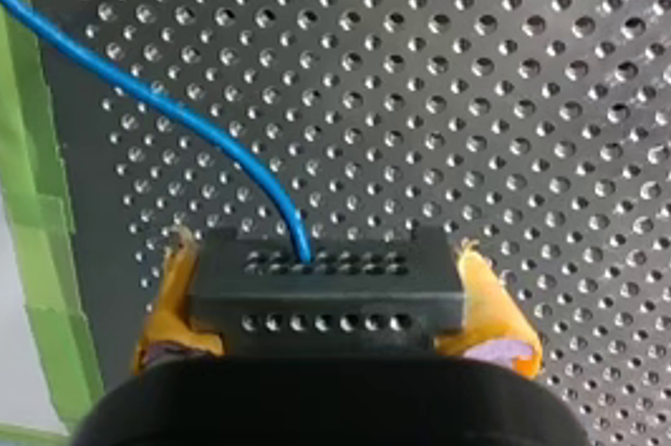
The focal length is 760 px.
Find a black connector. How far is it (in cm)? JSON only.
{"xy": [331, 288], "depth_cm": 11.4}
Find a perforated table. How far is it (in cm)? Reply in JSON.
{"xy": [594, 104], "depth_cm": 34.3}
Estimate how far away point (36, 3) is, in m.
0.377
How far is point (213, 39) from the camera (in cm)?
36.9
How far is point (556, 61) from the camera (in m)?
0.336
